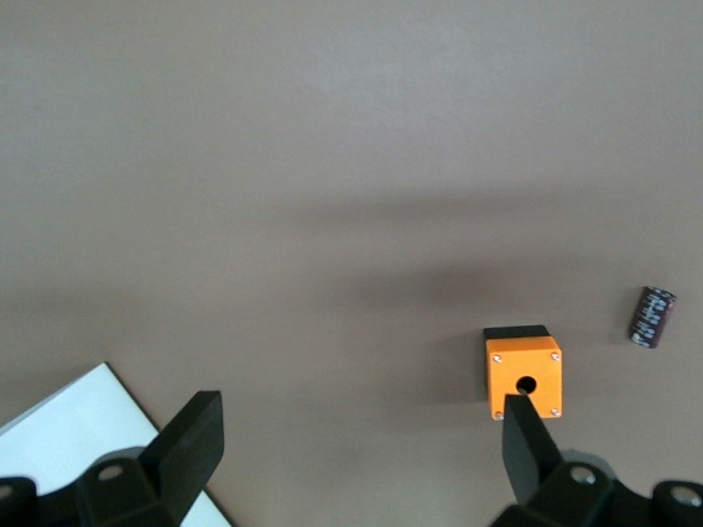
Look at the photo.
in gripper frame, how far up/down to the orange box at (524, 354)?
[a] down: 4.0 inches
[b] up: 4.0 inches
a
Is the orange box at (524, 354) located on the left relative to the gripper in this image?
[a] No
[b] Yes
a
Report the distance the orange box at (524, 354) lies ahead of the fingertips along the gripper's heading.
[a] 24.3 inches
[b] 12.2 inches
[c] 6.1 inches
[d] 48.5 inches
b
